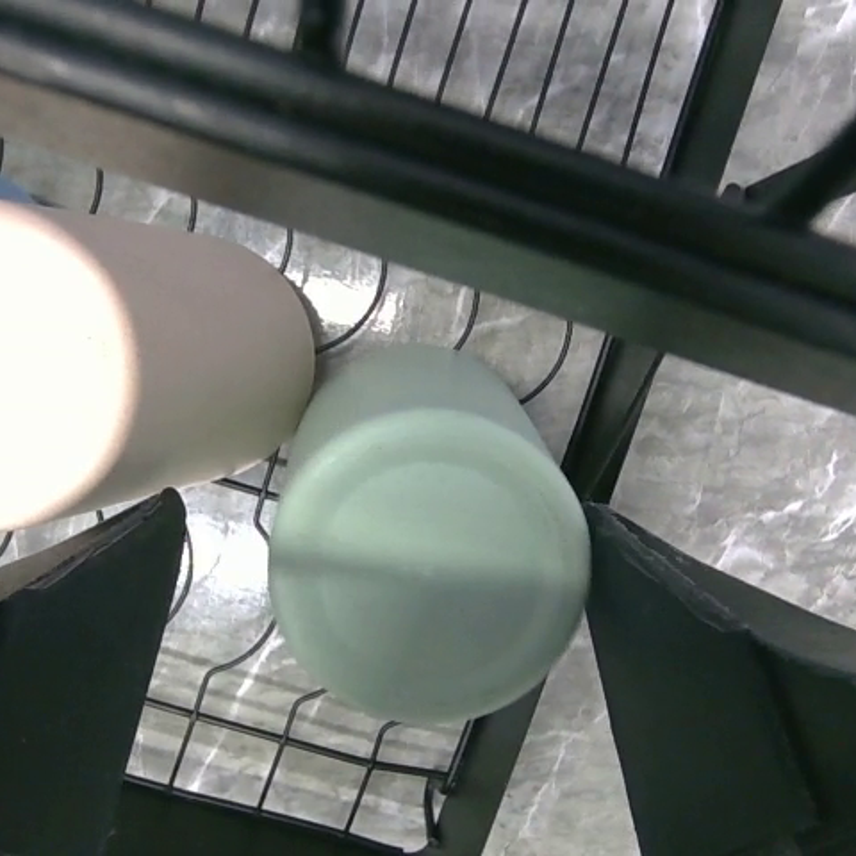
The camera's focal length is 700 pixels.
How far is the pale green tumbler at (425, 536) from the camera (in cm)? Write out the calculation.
True span ≈ 5.7 cm
Edge pixels: (280, 503), (588, 573)
Apparent span = sqrt((588 - 280)^2 + (573 - 503)^2) = 316 px
Depth = focal length * true span / apparent span = 700 * 5.7 / 316 = 12.6 cm
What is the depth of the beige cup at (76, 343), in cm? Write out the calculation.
True span ≈ 5.5 cm
Edge pixels: (76, 214), (76, 512)
Apparent span = 512 - 214 = 298 px
Depth = focal length * true span / apparent span = 700 * 5.5 / 298 = 12.9 cm
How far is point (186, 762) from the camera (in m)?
0.29
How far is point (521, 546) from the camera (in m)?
0.12
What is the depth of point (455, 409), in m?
0.13
